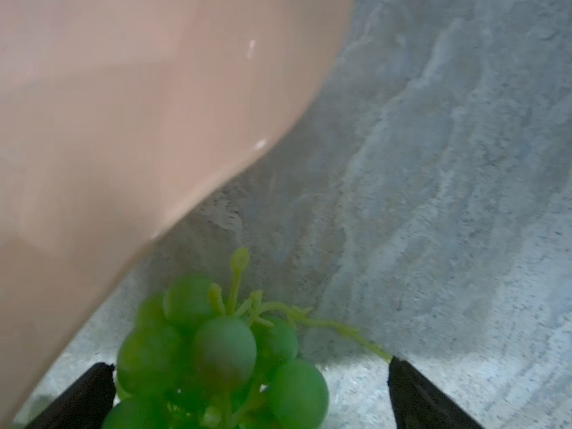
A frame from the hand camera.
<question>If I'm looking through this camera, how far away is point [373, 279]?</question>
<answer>4.7 inches</answer>
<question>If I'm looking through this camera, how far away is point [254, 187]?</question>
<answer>4.4 inches</answer>
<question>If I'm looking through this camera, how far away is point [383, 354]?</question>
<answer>4.8 inches</answer>
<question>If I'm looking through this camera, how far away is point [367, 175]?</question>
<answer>4.6 inches</answer>
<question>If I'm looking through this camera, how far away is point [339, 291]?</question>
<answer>4.7 inches</answer>
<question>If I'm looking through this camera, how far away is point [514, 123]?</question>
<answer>4.7 inches</answer>
